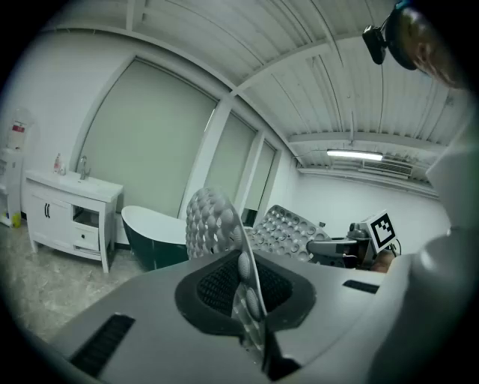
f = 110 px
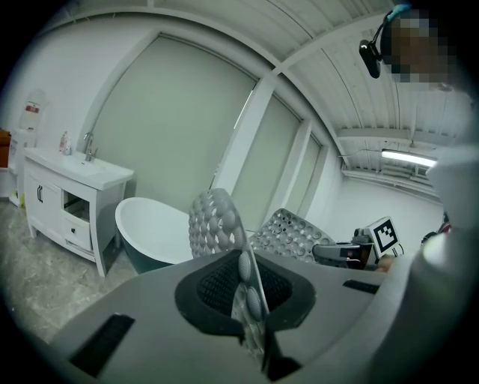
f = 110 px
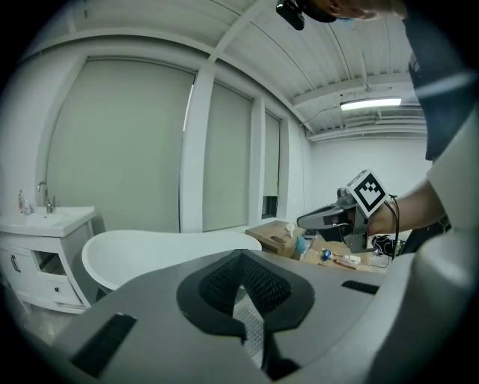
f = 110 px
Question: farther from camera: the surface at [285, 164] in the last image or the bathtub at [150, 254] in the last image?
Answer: The surface at [285, 164] in the last image

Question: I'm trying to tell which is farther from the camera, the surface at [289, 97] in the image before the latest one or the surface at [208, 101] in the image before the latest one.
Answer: The surface at [289, 97] in the image before the latest one

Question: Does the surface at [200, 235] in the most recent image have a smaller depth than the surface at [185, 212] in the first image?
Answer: Yep

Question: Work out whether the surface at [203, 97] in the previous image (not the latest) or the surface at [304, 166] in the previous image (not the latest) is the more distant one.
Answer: The surface at [304, 166] in the previous image (not the latest)

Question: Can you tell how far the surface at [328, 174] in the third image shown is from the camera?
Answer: 2.68 metres

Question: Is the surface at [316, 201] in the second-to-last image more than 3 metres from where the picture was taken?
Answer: Nope

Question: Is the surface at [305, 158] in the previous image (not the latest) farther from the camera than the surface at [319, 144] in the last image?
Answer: Nope

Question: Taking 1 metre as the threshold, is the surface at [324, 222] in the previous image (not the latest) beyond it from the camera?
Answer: Yep

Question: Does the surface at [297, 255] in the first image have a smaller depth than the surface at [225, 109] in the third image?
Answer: Yep

